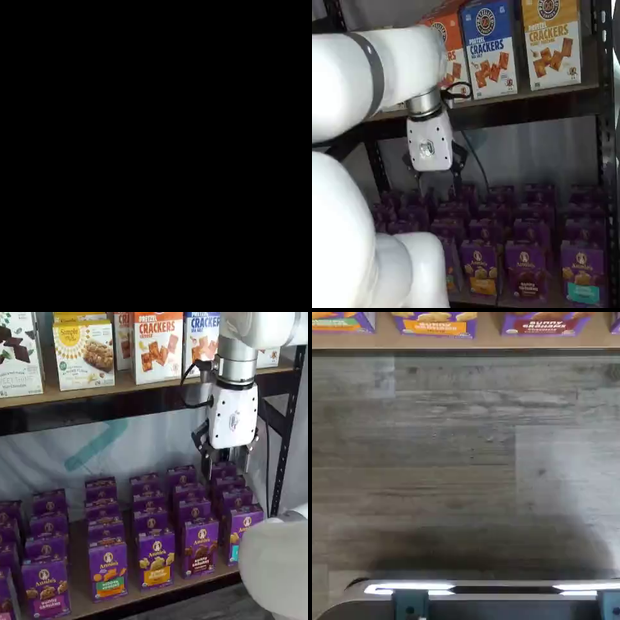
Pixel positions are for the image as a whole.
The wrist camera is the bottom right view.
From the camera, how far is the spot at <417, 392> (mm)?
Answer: 794 millimeters
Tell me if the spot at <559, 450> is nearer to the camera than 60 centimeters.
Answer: no
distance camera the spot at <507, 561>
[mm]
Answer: 791 millimeters
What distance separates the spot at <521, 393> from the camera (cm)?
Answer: 80 centimeters
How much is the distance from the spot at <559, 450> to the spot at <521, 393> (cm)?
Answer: 14 centimeters
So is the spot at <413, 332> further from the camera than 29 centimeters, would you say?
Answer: yes
